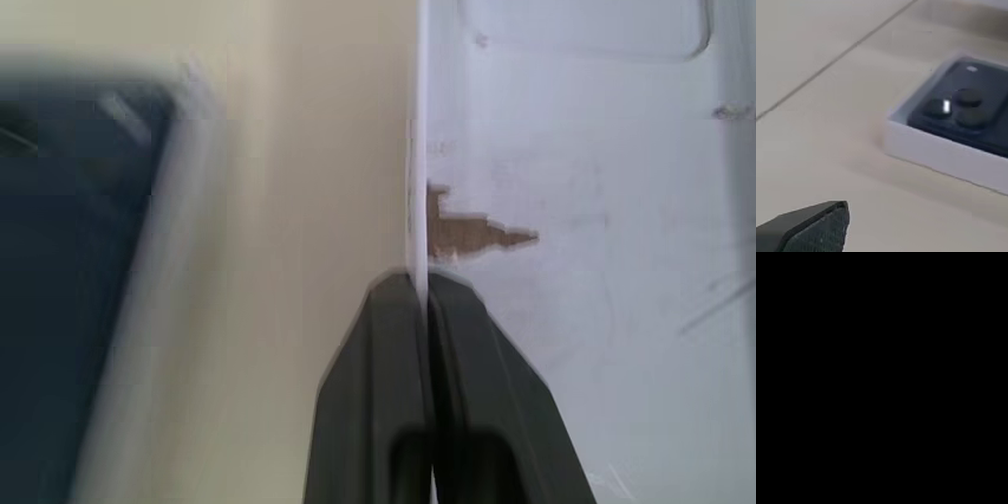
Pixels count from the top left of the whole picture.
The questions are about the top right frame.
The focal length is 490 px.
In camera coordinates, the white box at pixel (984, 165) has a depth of 23.7 cm.
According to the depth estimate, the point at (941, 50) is 36.6 cm from the camera.
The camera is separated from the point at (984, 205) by 23.4 cm.
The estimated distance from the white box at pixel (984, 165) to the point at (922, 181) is 3.4 cm.
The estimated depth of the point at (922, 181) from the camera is 25.1 cm.
